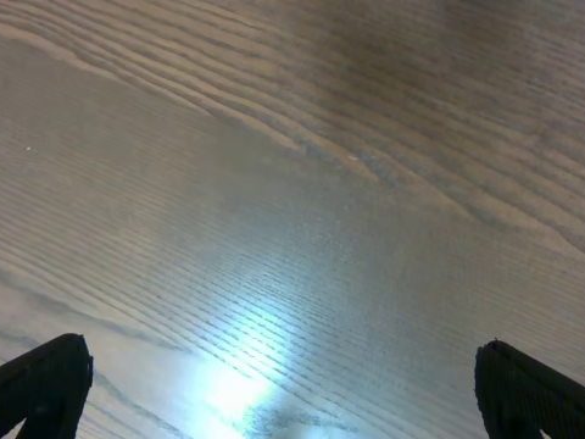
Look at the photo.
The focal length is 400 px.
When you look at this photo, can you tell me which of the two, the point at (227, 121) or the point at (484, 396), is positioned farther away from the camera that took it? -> point at (227, 121)
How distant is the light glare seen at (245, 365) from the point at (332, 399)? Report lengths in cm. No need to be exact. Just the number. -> 7
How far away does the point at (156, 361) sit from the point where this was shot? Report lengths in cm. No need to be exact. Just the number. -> 32
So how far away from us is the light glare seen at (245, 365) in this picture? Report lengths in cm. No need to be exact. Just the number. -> 31
